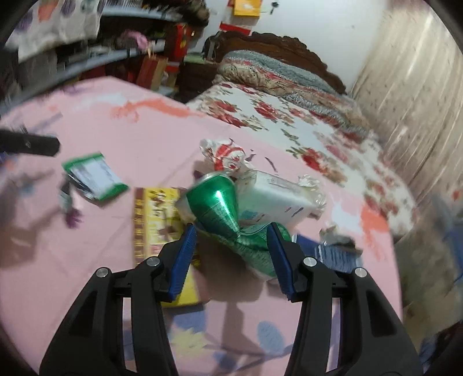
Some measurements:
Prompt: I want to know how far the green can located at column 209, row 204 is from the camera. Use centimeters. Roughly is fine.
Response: 12cm.

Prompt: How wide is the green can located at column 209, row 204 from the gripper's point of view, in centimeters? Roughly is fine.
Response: 5cm.

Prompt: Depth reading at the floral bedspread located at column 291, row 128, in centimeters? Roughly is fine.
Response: 77cm.

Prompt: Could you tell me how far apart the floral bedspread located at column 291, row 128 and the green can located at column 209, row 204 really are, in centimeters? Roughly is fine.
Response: 76cm.

